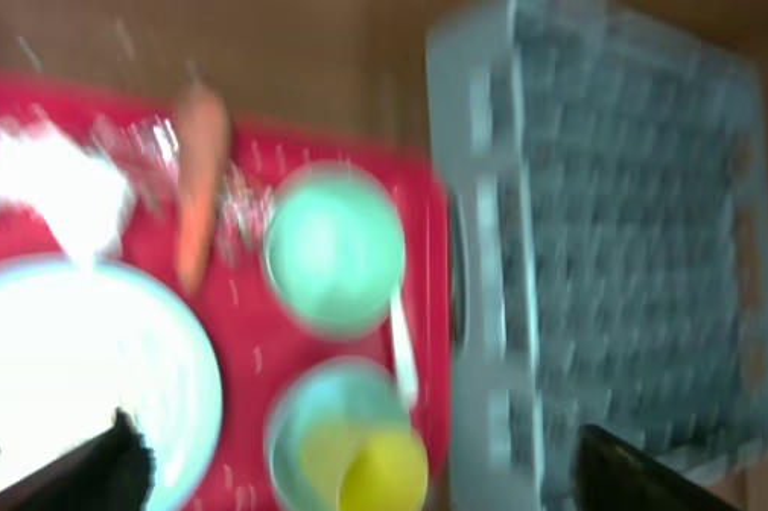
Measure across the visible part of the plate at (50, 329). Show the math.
Actual span: about 13.8 cm
Edge pixels: (10, 478), (108, 264)
Span in the image = sqrt((108 - 10)^2 + (478 - 264)^2) = 235 px
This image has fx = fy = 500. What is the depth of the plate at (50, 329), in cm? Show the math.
Depth = focal length * actual span / span in the image = 500 * 13.8 / 235 = 29.4 cm
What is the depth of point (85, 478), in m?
0.075
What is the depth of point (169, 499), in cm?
32.9
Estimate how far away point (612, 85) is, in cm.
54.4
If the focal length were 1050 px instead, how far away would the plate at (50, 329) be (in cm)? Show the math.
Depth = focal length * actual span / span in the image = 1050 * 13.8 / 235 = 61.7 cm
